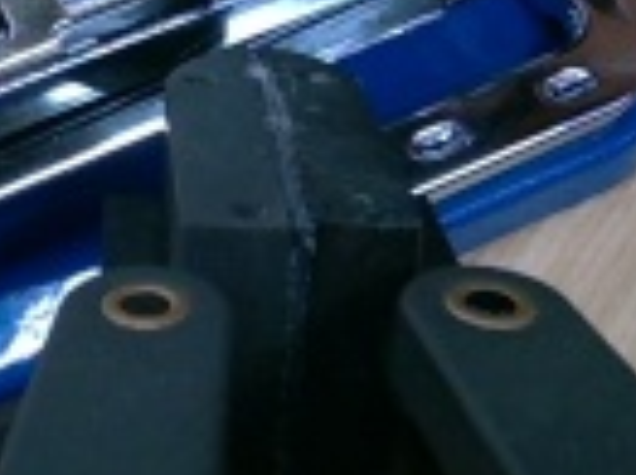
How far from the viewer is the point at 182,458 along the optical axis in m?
0.04

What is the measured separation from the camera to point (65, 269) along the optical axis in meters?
0.10

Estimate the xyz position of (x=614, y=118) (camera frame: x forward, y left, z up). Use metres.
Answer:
(0.120, -0.031, 0.013)

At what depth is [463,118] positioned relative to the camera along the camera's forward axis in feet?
0.38

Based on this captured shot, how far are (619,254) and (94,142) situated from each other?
0.06 meters

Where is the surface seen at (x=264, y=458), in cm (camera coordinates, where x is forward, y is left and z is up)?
(6.4, 0.3, -1.3)

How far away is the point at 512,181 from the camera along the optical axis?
0.382 ft

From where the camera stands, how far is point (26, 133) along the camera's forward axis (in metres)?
0.10

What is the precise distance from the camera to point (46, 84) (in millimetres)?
95

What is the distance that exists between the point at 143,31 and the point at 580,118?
0.05 meters

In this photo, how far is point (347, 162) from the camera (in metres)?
0.07

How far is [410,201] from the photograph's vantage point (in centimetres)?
6.1

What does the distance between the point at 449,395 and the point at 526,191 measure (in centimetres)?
7.4

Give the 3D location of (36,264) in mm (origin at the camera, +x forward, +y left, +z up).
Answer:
(103, 28, -3)

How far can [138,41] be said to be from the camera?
9.9cm
